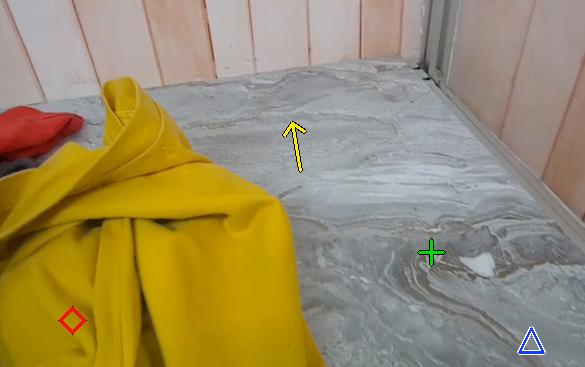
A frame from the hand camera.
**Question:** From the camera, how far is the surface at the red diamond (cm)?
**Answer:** 17.4

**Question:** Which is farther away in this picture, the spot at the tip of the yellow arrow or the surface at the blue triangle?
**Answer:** spot at the tip of the yellow arrow

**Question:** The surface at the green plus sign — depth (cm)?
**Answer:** 27.7

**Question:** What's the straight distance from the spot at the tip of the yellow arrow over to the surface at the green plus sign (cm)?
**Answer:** 19.3

